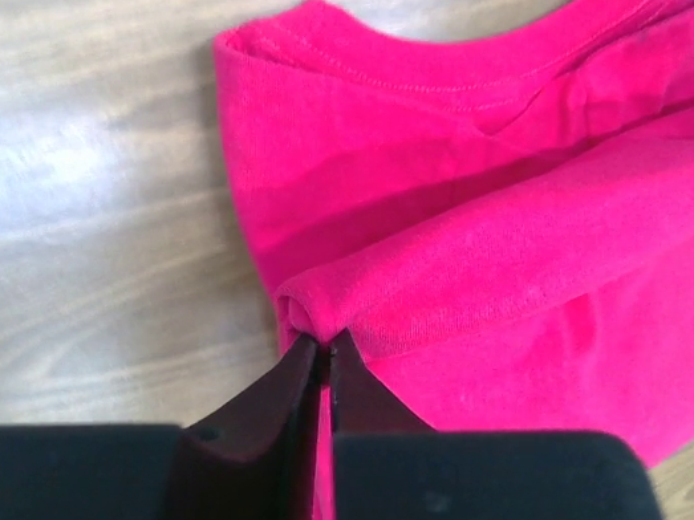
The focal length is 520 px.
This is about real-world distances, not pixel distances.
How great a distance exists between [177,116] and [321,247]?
67 millimetres

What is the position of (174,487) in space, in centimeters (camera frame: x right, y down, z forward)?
(-1.2, 1.5, 3.4)

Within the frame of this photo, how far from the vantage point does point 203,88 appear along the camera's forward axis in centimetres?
17.8

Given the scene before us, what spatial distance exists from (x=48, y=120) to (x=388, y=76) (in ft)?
0.38

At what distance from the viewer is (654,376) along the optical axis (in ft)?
0.83

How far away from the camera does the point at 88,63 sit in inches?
6.50

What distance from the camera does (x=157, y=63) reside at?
0.17m

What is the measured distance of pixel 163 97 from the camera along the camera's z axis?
0.17m

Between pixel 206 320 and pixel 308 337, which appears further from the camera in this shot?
pixel 206 320

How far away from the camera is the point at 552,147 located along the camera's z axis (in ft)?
0.71

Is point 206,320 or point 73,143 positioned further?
point 206,320

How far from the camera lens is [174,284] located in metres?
0.19

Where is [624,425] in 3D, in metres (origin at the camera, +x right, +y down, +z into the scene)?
(0.137, 0.082, 0.253)

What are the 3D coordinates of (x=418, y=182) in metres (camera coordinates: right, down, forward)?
(0.028, -0.030, 0.203)

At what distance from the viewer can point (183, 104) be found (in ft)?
0.58

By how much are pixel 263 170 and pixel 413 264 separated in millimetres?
62

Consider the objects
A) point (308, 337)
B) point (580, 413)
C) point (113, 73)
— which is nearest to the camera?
point (308, 337)

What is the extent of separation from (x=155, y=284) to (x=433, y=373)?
0.366 ft

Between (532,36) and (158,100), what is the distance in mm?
146

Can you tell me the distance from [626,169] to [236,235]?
0.14 metres

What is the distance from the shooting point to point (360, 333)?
159 millimetres

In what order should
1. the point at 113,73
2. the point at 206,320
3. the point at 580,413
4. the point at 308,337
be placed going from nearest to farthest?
1. the point at 308,337
2. the point at 113,73
3. the point at 206,320
4. the point at 580,413

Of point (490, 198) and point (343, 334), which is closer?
point (343, 334)
